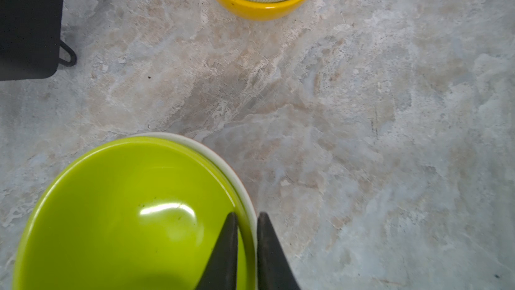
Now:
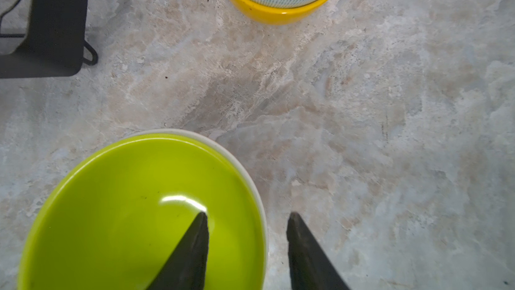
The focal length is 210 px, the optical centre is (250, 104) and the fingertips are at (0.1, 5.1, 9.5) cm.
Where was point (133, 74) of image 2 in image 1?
[114, 75]
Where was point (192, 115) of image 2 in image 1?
[177, 116]
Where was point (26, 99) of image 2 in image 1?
[0, 104]
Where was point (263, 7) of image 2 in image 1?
[245, 2]
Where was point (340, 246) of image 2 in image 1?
[331, 246]
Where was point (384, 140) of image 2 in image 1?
[374, 136]
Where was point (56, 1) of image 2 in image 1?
out of view
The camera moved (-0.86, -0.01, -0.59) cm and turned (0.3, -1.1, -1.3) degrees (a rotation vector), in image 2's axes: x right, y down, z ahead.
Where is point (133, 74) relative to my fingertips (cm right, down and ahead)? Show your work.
Match in image 1: (114, 75)
Lens distortion: small
Corrected for the turn = (114, 75) rotated by (-0.3, 1.1, 1.3) degrees = (120, 73)
Shift in x = 120 - 133 = -13 px
Pixels from centre = 120 - 250 = -130 px
Depth = (focal length × move right - pixels from centre × move ahead) / shift = (210 × (-0.86) - (-130) × (-0.59)) / (-13) = (-180.6 - 76.7) / (-13) = -257.3 / (-13) = 19.8 cm
Right of the camera ≈ -11.0 cm
Down from the camera ≈ -2.6 cm
Offset = (right, down, depth) - fingertips = (-11.0, -2.6, 19.8) - (0.1, 5.1, 9.5) = (-11.1, -7.7, 10.3) cm
Is that point where the fingertips would close? no
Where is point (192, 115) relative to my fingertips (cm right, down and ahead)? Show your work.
Match in image 1: (177, 116)
Lens distortion: small
Corrected for the turn = (177, 116) rotated by (-0.3, 1.1, 1.3) degrees = (181, 115)
Shift in x = 181 - 192 = -11 px
Pixels from centre = 181 - 250 = -69 px
Depth = (focal length × move right - pixels from centre × move ahead) / shift = (210 × (-0.86) - (-69) × (-0.59)) / (-11) = (-180.6 - 40.71) / (-11) = -221.31 / (-11) = 20.1 cm
Right of the camera ≈ -5.6 cm
Down from the camera ≈ 0.9 cm
Offset = (right, down, depth) - fingertips = (-5.6, 0.9, 20.1) - (0.1, 5.1, 9.5) = (-5.7, -4.2, 10.6) cm
Is that point where the fingertips would close? no
